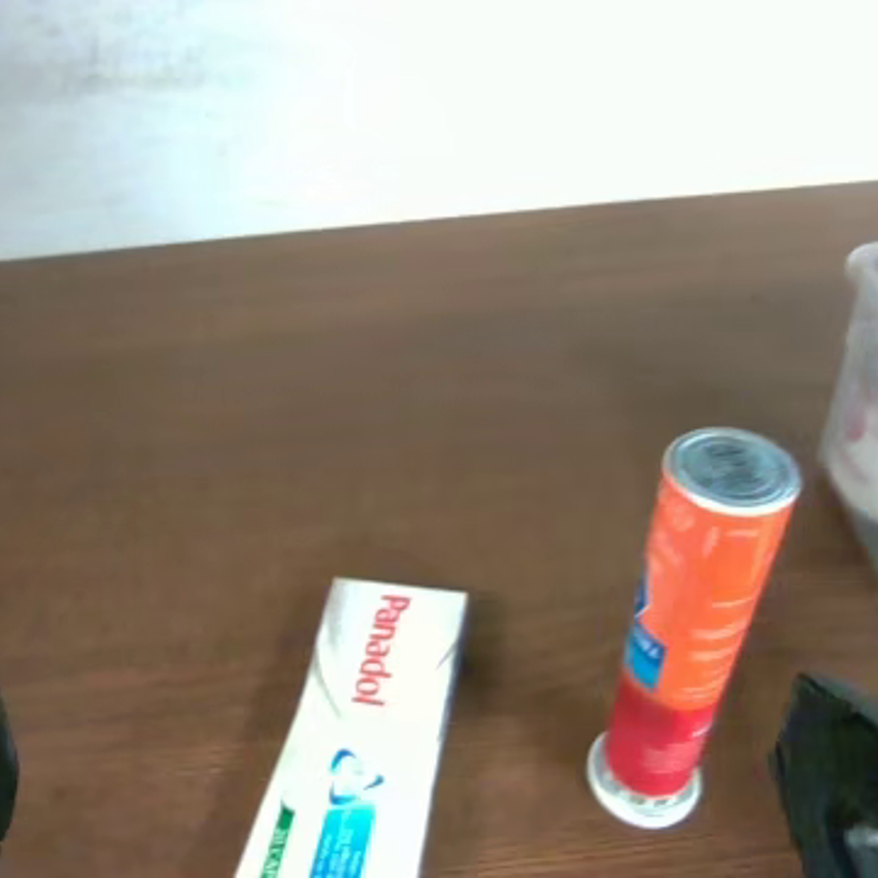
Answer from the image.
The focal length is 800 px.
- Tell me how much farther the gripper must advance to line up with the white pill box at (347, 796). A rough figure will do.
- 9cm.
- to point at the white pill box at (347, 796) how must the gripper move in left right and up down
A rough figure will do.
- Left by 2cm, then down by 12cm.
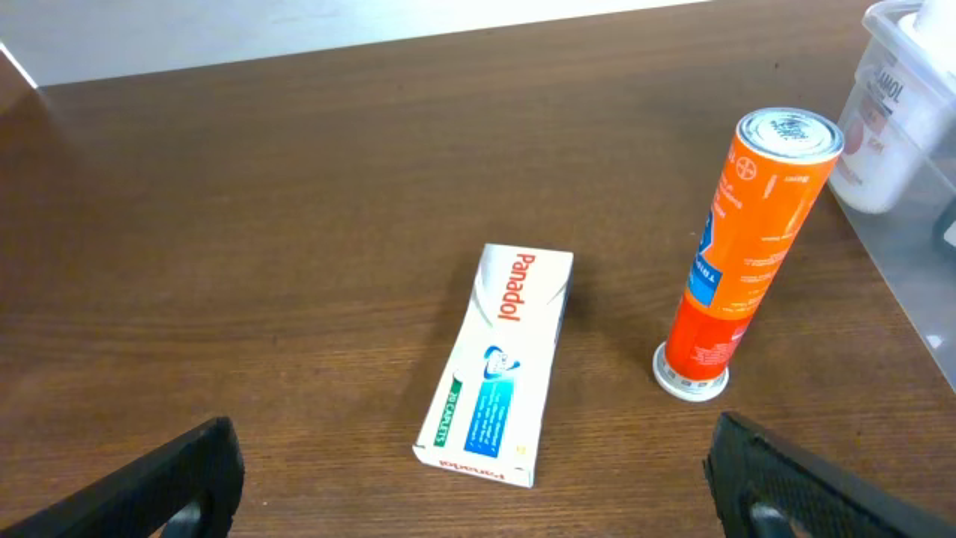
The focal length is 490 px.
- Tell me how much farther the gripper must advance to line up with the white pill box at (480, 434). A rough figure will do.
- 8cm.
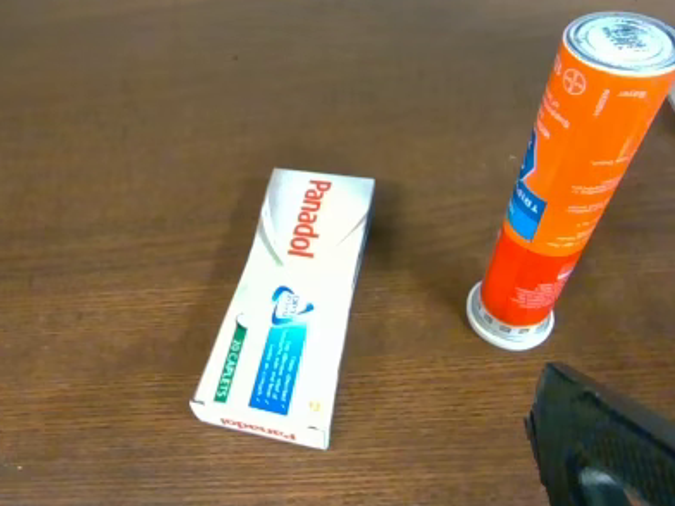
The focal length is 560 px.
- Tell me how much farther the gripper must advance to line up with the white pill box at (267, 388). A rough figure will do.
- 8cm.
